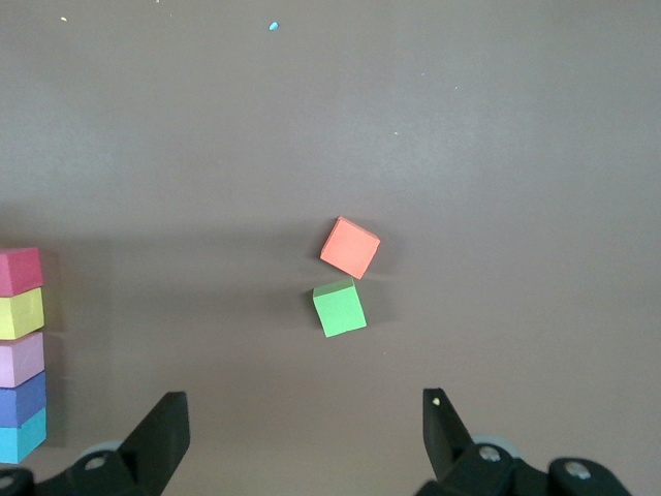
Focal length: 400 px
### Looking from the camera, should the label 'the pink block at (22, 276) is on the right of the orange block at (349, 248)' be rejected?
1. no 2. yes
2

### If the photo were rotated a quarter turn counterclockwise, would the pink block at (22, 276) end up nearer the top or bottom?
1. top 2. bottom
2

### Numbering the items starting from the image's right edge, which gets number 1, the orange block at (349, 248) or the yellow cube at (22, 310)?
1. the yellow cube 2. the orange block
2

### With image x growing to the right, if the target is the green cube at (338, 305) and the gripper is at the yellow cube at (22, 310), is the error (target x minus gripper x) negative or positive?
1. negative 2. positive
2

